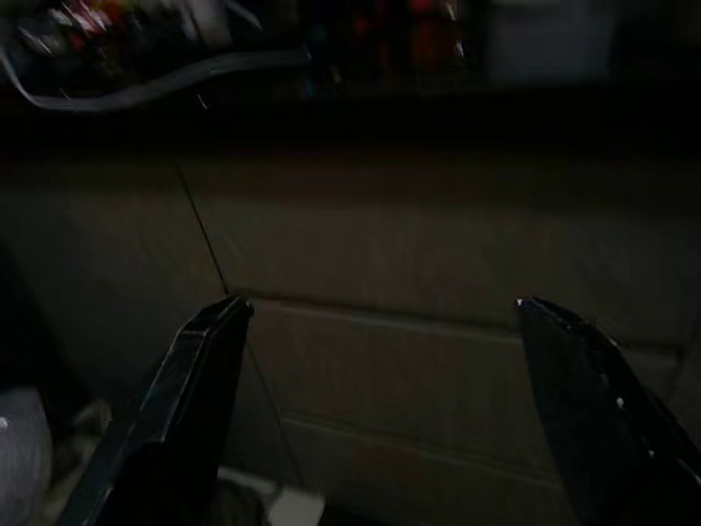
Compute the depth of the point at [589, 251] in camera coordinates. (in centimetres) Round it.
36 centimetres.
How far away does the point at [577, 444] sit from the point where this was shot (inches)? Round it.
3 inches.
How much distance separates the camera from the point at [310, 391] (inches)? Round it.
25 inches.
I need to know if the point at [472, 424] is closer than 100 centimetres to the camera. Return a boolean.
True
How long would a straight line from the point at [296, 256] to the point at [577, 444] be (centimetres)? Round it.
42 centimetres.
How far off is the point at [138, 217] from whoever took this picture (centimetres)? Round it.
54 centimetres.
